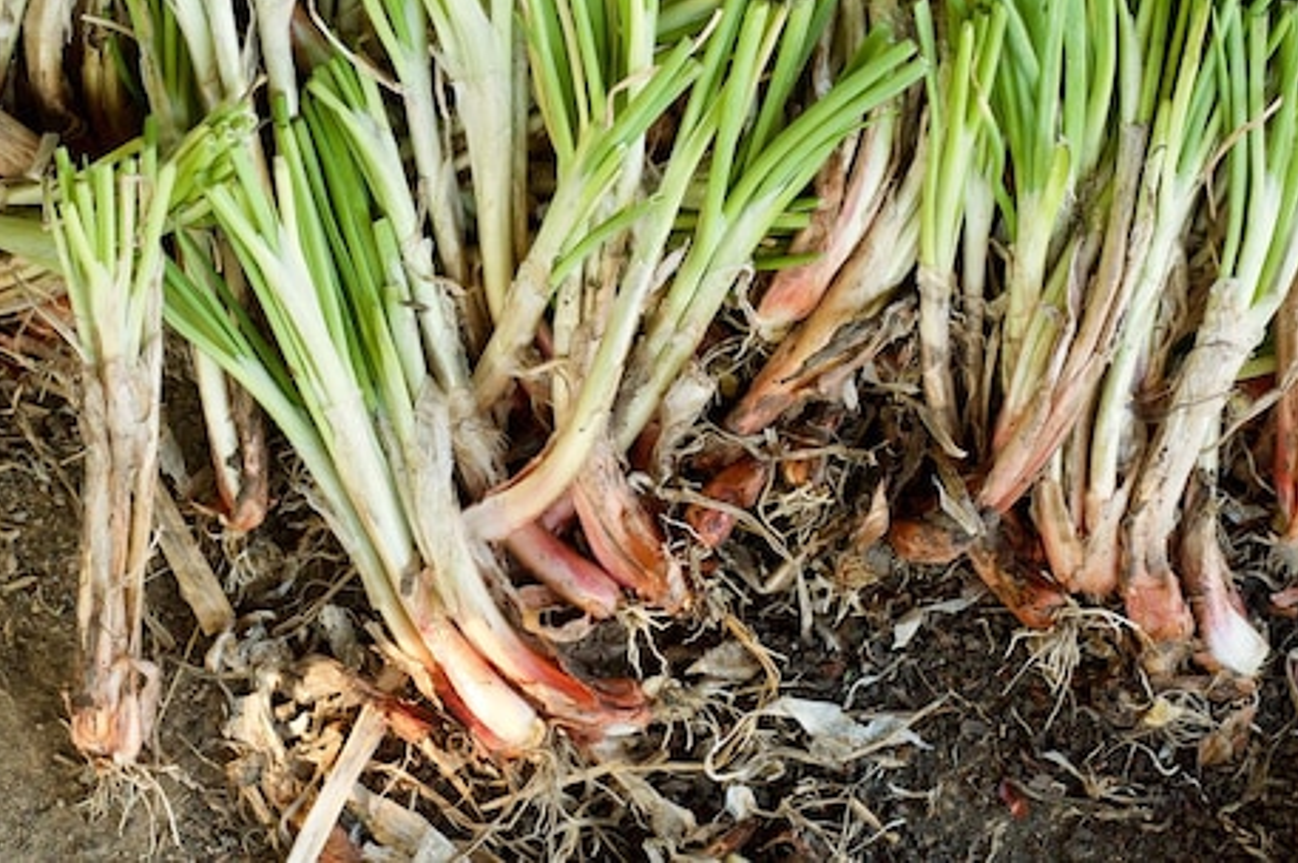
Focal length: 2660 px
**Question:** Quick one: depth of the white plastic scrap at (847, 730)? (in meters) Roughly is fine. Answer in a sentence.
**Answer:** The white plastic scrap at (847, 730) sits 0.95 meters from the camera.

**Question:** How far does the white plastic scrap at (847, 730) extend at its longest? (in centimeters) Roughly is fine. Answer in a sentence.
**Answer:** The overall length of the white plastic scrap at (847, 730) works out to 6 centimeters.

